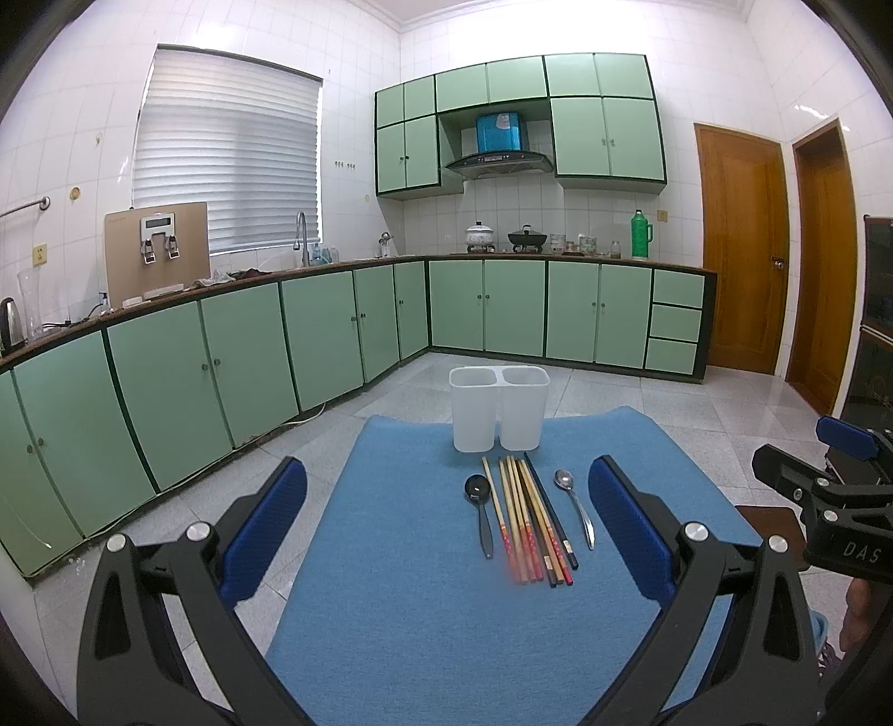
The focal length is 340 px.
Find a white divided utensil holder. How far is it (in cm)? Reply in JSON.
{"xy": [479, 389], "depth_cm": 47.3}
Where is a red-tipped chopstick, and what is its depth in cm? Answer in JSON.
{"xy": [509, 553], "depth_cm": 32.7}
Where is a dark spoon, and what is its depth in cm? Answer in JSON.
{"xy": [475, 487], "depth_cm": 42.8}
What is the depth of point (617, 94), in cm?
156.0
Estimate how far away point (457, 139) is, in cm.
250.3
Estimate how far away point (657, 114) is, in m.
1.499
